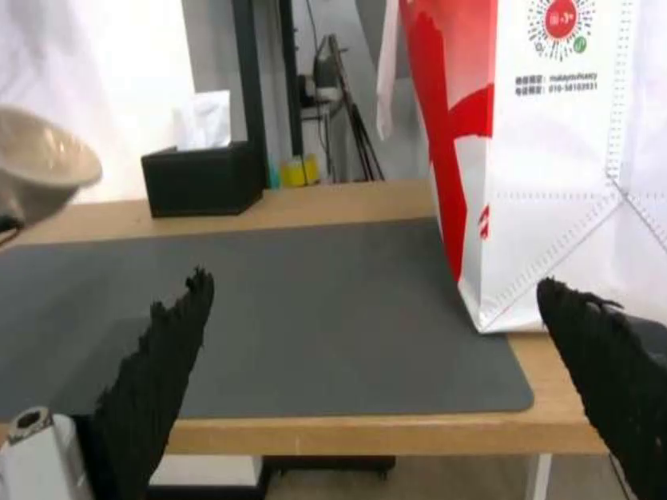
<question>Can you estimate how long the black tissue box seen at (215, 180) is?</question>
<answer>9.4 inches</answer>
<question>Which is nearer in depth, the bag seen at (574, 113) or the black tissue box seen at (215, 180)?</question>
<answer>The bag</answer>
